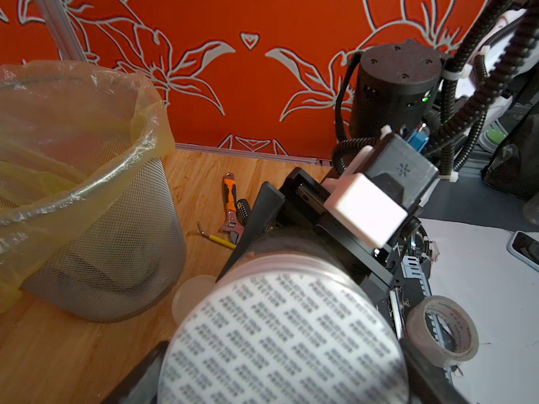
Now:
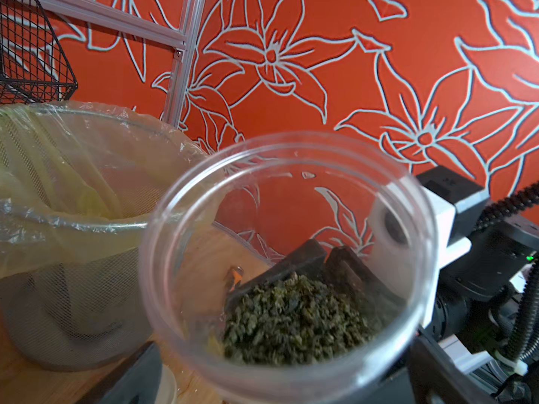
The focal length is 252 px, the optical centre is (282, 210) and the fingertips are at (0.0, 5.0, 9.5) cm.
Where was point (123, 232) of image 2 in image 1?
[90, 194]
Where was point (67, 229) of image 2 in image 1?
[36, 218]
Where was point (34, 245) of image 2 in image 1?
[21, 244]
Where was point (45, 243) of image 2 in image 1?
[29, 239]
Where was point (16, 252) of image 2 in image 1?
[12, 258]
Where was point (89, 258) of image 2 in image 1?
[80, 230]
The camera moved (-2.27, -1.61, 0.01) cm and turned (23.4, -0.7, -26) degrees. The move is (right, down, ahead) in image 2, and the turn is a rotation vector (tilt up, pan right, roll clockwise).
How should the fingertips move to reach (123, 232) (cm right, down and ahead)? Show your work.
Match in image 1: (90, 194)
Lens distortion: small
Without the rotation = (90, 194) rotated by (-23.4, 0.7, 26) degrees = (100, 213)
Disparity in x = 100 - 123 = -23 px
Pixels from centre = 100 - 282 = -182 px
Depth = (focal length * move right - pixels from centre * move ahead) / disparity = (252 * (-2.27) - (-182) * 0.01) / (-23) = (-572.04 - (-1.82)) / (-23) = -570.22 / (-23) = 24.8 cm
Right of the camera: about -15.8 cm
Down from the camera: about 2.0 cm
Offset = (right, down, depth) - fingertips = (-15.8, 2.0, 24.8) - (0.0, 5.0, 9.5) = (-15.8, -3.0, 15.3) cm
Between the fingers? no
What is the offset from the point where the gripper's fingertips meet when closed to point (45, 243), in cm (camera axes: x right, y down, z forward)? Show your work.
Match in image 1: (29, 239)
Lens distortion: small, but non-square pixels can throw off triangulation
Depth by eye: about 21.5 cm
Right of the camera: about -20.4 cm
Down from the camera: about 2.7 cm
Offset = (right, down, depth) - fingertips = (-20.4, 2.7, 21.5) - (0.0, 5.0, 9.5) = (-20.4, -2.3, 12.0) cm
Between the fingers? no
